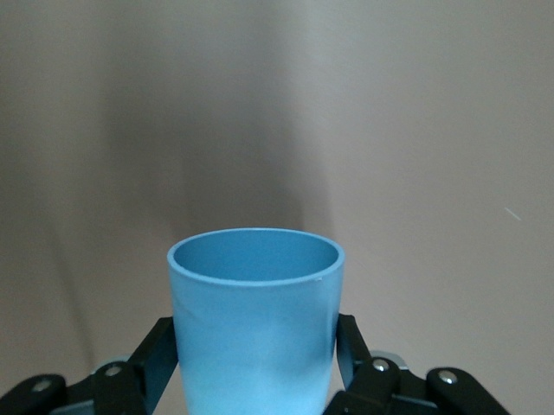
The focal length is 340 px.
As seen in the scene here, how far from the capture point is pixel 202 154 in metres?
0.230

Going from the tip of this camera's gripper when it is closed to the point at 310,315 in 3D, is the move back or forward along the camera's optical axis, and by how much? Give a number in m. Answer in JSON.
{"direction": "back", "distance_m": 0.032}

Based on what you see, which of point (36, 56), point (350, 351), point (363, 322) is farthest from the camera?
point (36, 56)

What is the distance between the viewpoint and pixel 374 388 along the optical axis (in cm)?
9.8

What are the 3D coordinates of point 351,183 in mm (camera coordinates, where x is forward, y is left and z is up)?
(226, -49, 17)

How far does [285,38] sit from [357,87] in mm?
62

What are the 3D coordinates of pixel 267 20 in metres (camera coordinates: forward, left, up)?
(0.235, 0.008, 0.133)

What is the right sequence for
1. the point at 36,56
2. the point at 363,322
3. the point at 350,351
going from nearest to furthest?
the point at 350,351
the point at 363,322
the point at 36,56

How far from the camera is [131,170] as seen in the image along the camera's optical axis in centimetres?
22.9

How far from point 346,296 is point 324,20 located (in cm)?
19.1

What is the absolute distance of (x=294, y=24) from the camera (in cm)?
23.5

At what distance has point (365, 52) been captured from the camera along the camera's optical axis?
23.2 centimetres

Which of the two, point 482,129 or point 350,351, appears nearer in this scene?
point 350,351

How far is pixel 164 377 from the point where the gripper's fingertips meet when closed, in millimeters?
46

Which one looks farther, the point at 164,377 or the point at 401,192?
the point at 401,192

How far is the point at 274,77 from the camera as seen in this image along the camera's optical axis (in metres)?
0.233

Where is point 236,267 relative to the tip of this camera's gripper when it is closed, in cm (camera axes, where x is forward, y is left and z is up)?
(2.3, 1.3, 2.7)

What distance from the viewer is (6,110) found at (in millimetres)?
236

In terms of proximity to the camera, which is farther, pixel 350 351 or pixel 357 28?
pixel 357 28

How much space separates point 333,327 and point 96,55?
0.240 metres

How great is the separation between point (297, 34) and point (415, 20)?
0.082m

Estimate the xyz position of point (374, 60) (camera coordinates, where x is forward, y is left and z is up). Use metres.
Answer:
(0.232, -0.066, 0.104)

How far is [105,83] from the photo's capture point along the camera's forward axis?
0.771 feet

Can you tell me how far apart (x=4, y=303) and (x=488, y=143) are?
345 mm

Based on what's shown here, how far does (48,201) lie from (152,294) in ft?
0.323

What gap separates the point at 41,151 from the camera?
9.12 inches

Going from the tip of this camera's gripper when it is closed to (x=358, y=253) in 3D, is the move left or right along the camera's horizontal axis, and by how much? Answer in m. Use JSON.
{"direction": "right", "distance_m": 0.063}
